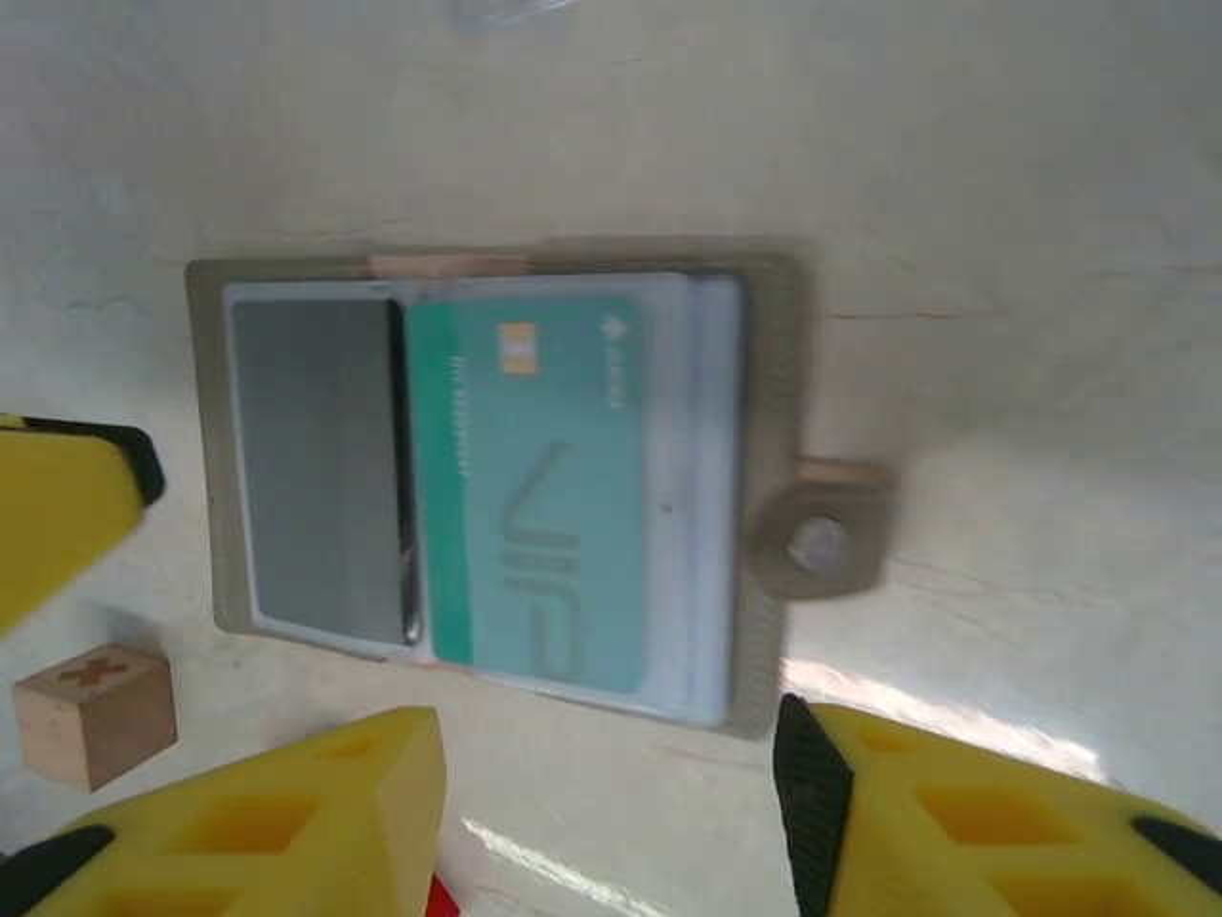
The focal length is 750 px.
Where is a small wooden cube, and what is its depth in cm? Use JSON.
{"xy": [96, 715], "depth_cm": 22.0}
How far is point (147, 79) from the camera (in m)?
0.20
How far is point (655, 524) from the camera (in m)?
0.16
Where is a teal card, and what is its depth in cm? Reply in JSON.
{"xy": [524, 383], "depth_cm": 16.1}
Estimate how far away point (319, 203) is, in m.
0.19
